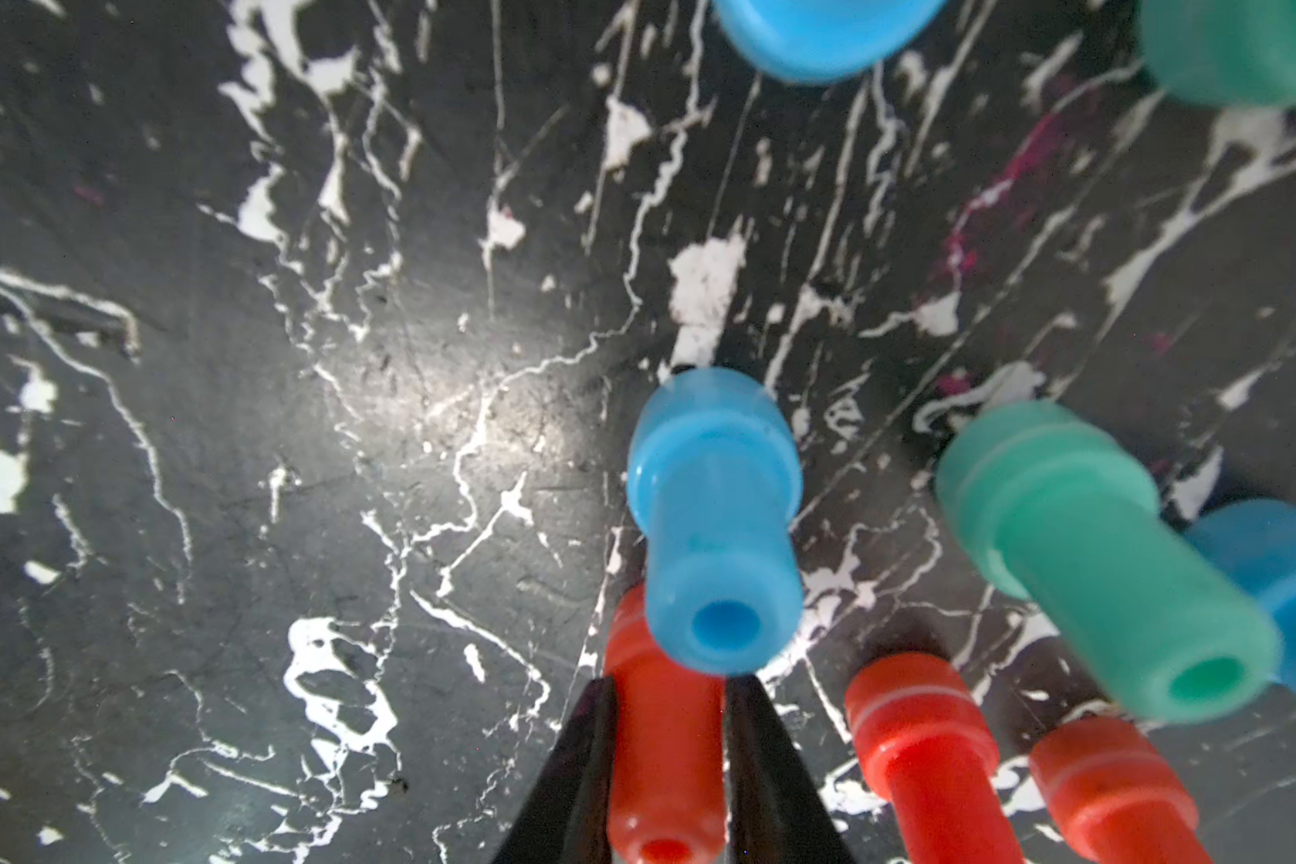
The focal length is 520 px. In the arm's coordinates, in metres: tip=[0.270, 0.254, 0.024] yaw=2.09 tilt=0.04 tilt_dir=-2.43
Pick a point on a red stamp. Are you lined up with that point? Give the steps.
Red stamp: at (661, 764)
Spot straight below the gripper: (679, 702)
Error right in the picture ≈ -0.004 m
Error up in the picture ≈ 0.008 m, after correcting for the viewing angle (in raw pixels, the point is below the landing spot)
Picture right, in the arm's axes = (cos(yaw), sin(yaw)) = (cos(2.09), sin(2.09)) = (-0.496, 0.868)
Picture up, in the arm's axes = (-sin(yaw), cos(yaw)) = (-0.868, -0.496)
Move = error right × picture right + error up × picture up = -0.004 × (-0.496, 0.868) + 0.008 × (-0.868, -0.496) = (-0.005, -0.007) m
Target = tip + move = (0.270, 0.254) + (-0.005, -0.007) = (0.265, 0.247) m
Distance to move = √((-0.005)² + (-0.007)²) = 0.009 m
Lined up (within 0.02 m)? 0.009 < 0.02, so yes
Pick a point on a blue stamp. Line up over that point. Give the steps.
Blue stamp: at (715, 514)
Spot straight below the gripper: (679, 702)
Error right in the picture ≈ 0.003 m
Error up in the picture ≈ 0.050 m
Picture right, in the arm's axes = (cos(yaw), sin(yaw)) = (cos(2.09), sin(2.09)) = (-0.496, 0.868)
Picture up, in the arm's axes = (-sin(yaw), cos(yaw)) = (-0.868, -0.496)
Move = error right × picture right + error up × picture up = 0.003 × (-0.496, 0.868) + 0.050 × (-0.868, -0.496) = (-0.045, -0.022) m
Target = tip + move = (0.270, 0.254) + (-0.045, -0.022) = (0.225, 0.232) m
Distance to move = √((-0.045)² + (-0.022)²) = 0.050 m
Lined up before the move (within 0.02 m)? 0.050 ≥ 0.02, so no
